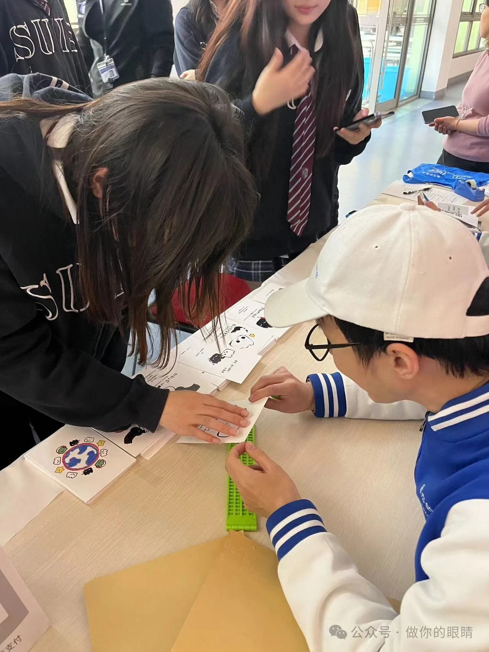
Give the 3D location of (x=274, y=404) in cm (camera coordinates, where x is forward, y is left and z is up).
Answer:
(86, -6, -15)

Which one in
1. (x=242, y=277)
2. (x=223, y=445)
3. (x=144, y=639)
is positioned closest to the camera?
(x=144, y=639)

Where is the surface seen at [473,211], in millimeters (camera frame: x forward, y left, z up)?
(1643, -819, 411)

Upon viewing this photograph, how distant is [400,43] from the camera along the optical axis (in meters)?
5.46

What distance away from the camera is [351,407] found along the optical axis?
2.79 ft

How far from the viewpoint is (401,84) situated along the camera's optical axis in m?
5.89

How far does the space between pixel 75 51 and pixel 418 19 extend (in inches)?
218

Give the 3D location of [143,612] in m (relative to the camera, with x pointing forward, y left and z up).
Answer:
(0.58, 0.13, -0.36)

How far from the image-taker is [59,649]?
543 millimetres

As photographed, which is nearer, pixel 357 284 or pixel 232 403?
pixel 357 284

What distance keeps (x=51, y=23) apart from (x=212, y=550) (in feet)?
5.82

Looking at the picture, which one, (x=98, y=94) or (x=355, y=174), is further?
(x=355, y=174)

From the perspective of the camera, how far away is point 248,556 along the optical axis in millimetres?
642

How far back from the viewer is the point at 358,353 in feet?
2.03

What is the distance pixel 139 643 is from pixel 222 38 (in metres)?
1.35

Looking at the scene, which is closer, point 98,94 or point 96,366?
point 96,366

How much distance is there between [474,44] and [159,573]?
29.9ft

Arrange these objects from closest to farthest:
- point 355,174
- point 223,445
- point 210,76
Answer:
1. point 223,445
2. point 210,76
3. point 355,174

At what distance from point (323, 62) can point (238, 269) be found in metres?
0.66

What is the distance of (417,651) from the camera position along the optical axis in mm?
453

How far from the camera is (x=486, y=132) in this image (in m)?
2.02

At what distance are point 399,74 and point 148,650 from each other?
21.6 feet

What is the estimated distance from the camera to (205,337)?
1.04 meters
